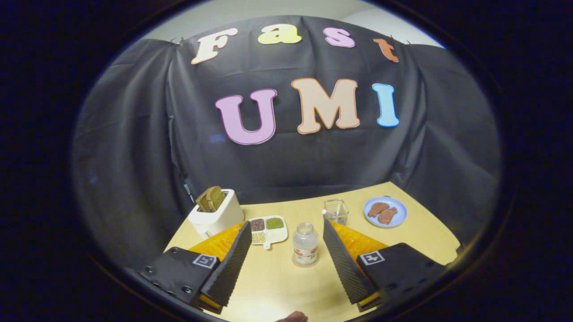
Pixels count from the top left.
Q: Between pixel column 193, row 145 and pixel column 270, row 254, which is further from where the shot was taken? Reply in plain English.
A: Of the two, pixel column 270, row 254 and pixel column 193, row 145, the farther is pixel column 193, row 145.
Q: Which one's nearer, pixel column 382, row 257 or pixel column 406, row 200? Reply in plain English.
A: From the camera's viewpoint, the closer of pixel column 382, row 257 and pixel column 406, row 200 is pixel column 382, row 257.
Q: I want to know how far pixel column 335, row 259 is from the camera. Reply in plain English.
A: In this image, the depth of pixel column 335, row 259 is roughly 0.093 m.
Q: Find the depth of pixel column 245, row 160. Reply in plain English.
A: By my estimate, pixel column 245, row 160 is 0.690 m from the camera.
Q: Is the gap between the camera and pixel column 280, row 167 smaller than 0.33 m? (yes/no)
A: no
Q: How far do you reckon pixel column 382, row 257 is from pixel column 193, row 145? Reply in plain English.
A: The Euclidean distance from pixel column 382, row 257 to pixel column 193, row 145 measures 0.815 m.
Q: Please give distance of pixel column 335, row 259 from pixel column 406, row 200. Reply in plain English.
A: Measured in 3D, the distance from pixel column 335, row 259 to pixel column 406, row 200 is 0.696 m.
